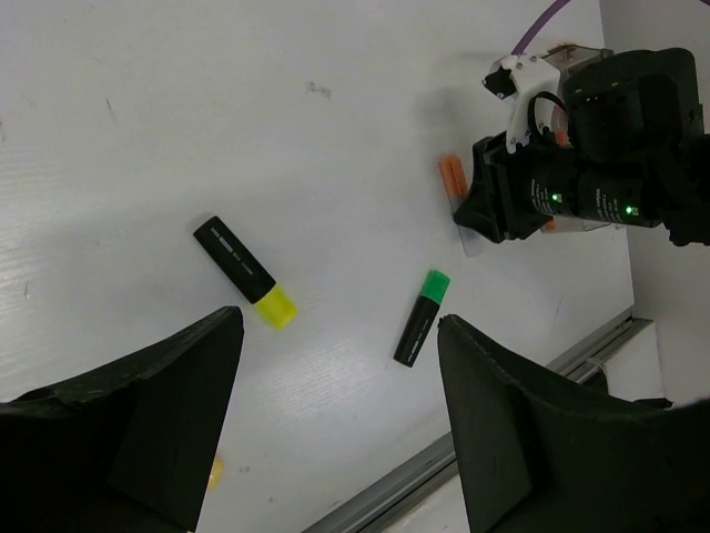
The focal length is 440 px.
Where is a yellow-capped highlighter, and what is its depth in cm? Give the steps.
Position in the image: (220, 243)
Edges: (204, 224), (288, 322)
Size in pixels = sqrt((288 - 204)**2 + (322 - 224)**2) = 129 px
Actual size ~ 10.3 cm
Depth = focal length * actual size / size in pixels = 440 * 10.3 / 129 = 35.1 cm
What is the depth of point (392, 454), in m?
0.45
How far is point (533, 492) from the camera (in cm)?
6.9
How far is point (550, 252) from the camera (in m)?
0.61
